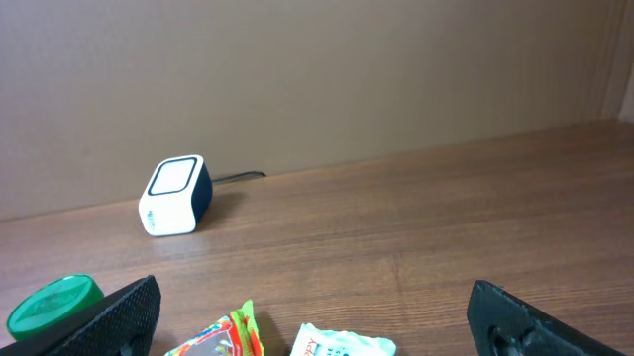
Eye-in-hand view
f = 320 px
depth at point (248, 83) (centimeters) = 56.7
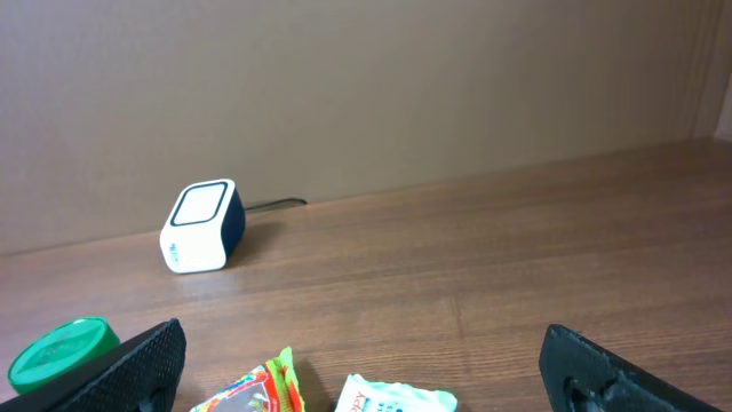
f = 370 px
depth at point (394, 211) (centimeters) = 56.5
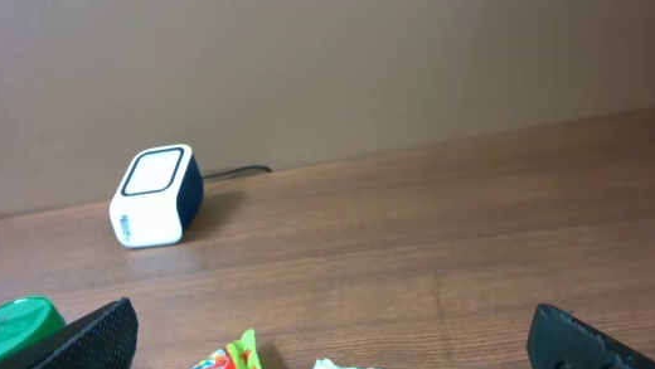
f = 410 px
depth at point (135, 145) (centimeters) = 63.5
